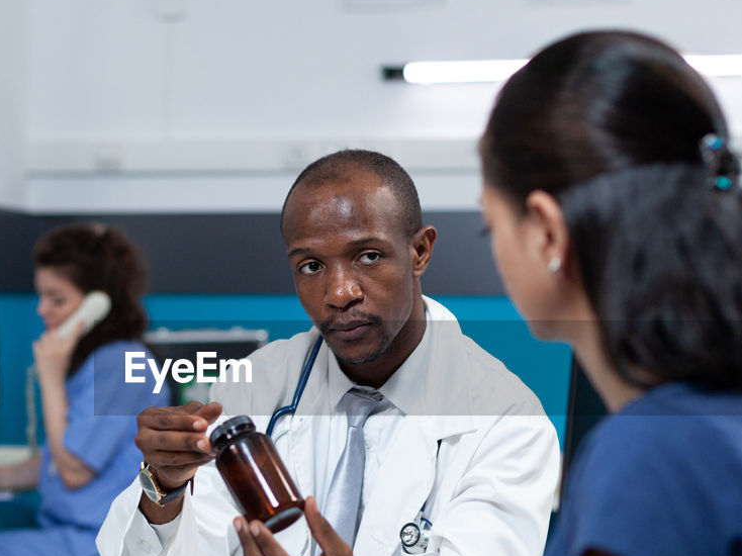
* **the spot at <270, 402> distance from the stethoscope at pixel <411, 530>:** 0.24 m
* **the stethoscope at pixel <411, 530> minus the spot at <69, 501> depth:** -0.96 m
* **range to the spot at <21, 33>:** 3.49 m
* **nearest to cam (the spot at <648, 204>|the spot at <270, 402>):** The spot at <648, 204>
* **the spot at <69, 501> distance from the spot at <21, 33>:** 1.11 m
